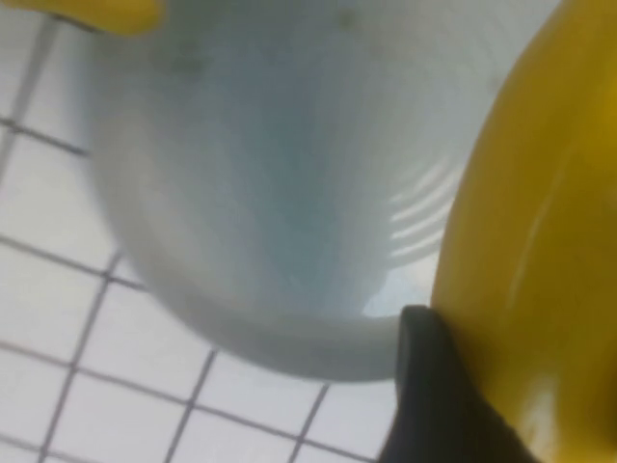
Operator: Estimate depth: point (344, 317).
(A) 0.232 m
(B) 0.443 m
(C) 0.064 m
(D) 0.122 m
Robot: (A) 0.232 m
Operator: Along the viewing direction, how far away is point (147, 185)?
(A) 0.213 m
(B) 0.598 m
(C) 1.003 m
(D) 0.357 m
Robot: (A) 0.213 m
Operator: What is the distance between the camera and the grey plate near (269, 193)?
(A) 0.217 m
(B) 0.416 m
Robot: (A) 0.217 m
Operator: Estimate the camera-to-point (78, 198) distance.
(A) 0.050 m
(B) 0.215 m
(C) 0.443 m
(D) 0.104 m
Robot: (B) 0.215 m
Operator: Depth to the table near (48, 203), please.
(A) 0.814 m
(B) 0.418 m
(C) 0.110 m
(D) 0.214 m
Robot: (D) 0.214 m
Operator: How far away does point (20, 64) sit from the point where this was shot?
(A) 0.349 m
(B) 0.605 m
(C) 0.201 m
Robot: (C) 0.201 m
